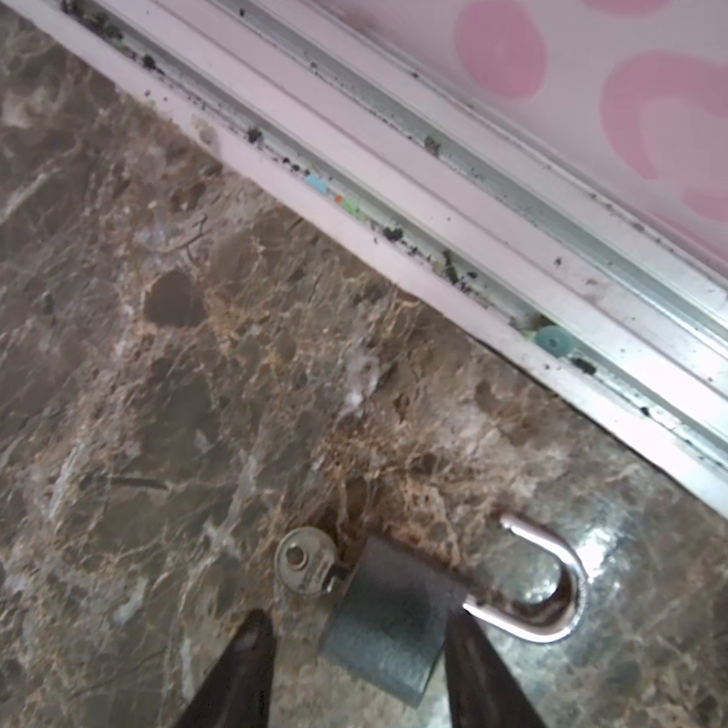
The width of the silver key is 0.6 in.
The grey padlock sits 4.4 in from the camera.
Relative to the camera, the shackle sits at a depth of 4.7 in.
